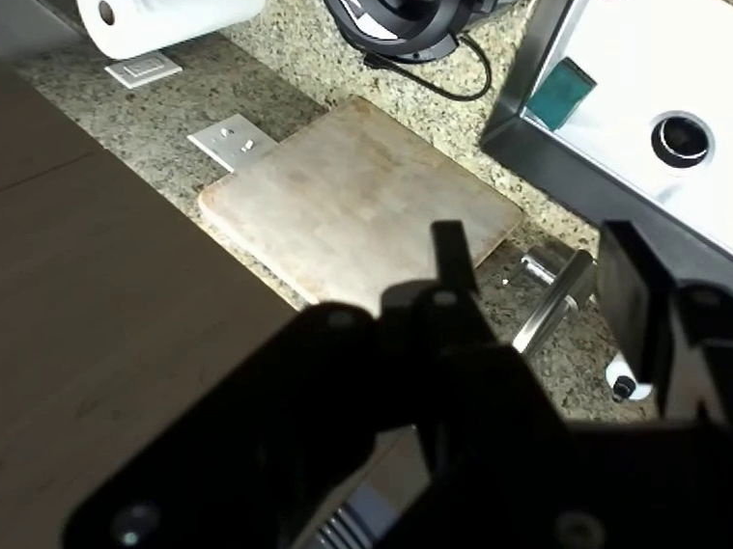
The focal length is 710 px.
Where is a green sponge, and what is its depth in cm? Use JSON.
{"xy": [569, 84], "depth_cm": 115.1}
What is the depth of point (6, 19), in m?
1.28
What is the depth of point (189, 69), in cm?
132.5
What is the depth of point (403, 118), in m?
1.24
